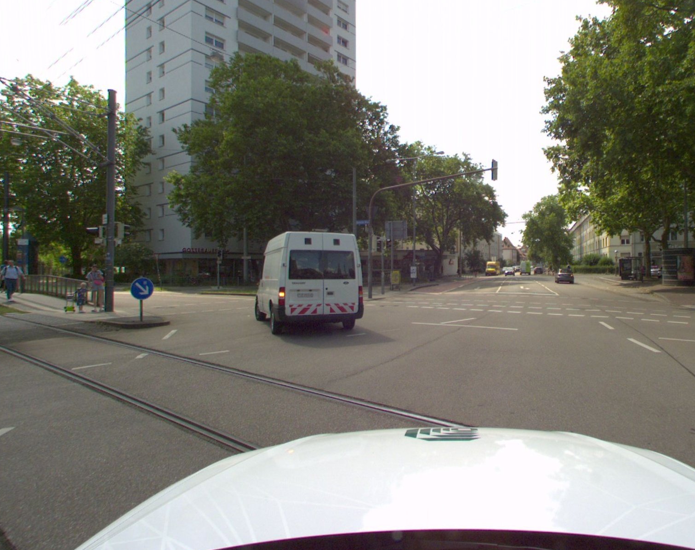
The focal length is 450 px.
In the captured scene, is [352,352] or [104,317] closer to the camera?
[352,352]

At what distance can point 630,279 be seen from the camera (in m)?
41.2

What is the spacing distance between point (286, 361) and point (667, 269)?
108ft

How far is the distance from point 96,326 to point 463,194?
1856 inches

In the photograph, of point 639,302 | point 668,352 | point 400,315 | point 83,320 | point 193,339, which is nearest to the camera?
point 668,352

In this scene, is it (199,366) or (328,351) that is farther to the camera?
(328,351)

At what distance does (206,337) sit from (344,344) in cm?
348

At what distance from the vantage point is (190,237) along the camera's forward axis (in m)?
53.0

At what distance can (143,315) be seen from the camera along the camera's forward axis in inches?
675

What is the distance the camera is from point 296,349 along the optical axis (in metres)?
8.95

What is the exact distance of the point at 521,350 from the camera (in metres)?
7.45

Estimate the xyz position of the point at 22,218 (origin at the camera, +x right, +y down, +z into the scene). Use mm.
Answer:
(-32605, -5905, 53808)

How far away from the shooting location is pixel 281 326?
33.2 ft

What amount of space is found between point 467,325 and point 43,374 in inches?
319

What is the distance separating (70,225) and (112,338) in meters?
46.7

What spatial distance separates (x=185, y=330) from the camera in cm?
1226

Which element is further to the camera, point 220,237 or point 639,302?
point 220,237

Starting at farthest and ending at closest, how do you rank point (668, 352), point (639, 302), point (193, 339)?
point (639, 302) → point (193, 339) → point (668, 352)

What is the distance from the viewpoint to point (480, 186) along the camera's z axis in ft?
185

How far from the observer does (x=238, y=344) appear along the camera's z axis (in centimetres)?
977

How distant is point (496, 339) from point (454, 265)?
7089cm

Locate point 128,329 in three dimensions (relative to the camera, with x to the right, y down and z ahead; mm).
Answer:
(-5462, 1360, 13016)

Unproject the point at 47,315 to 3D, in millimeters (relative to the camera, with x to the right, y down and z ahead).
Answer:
(-10108, 1340, 18047)
